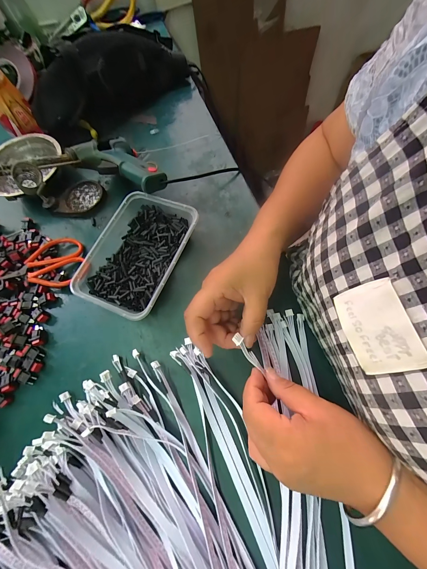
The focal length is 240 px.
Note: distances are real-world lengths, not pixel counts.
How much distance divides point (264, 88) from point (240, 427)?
0.926m

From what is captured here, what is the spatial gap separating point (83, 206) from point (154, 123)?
0.204 meters

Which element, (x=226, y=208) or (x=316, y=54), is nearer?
(x=226, y=208)

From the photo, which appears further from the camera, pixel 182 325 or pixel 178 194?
pixel 178 194

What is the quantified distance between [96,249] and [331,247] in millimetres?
279

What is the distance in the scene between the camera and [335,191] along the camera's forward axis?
206 mm

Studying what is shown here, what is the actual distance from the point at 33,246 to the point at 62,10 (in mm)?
721

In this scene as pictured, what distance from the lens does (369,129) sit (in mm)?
181

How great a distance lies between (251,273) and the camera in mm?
220

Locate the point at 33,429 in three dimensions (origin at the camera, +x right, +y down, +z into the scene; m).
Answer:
(-0.206, 0.166, 0.269)

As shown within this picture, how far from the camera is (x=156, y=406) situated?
0.867 feet

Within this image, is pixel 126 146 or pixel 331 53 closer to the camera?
pixel 126 146

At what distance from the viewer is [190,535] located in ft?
0.701

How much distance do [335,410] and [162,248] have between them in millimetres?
268

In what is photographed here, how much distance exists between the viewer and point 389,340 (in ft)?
0.493

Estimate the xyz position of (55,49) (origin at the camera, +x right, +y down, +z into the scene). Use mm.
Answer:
(-235, -351, 351)

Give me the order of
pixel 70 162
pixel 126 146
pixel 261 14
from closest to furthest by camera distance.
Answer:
1. pixel 70 162
2. pixel 126 146
3. pixel 261 14

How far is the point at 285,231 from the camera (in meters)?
0.245

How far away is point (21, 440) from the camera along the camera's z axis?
0.868ft

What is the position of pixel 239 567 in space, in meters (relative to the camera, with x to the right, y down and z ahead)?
(0.023, 0.247, 0.205)

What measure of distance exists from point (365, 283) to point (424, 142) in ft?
0.301

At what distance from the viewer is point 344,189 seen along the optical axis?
0.190 metres

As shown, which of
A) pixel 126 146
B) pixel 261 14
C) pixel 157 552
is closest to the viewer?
pixel 157 552
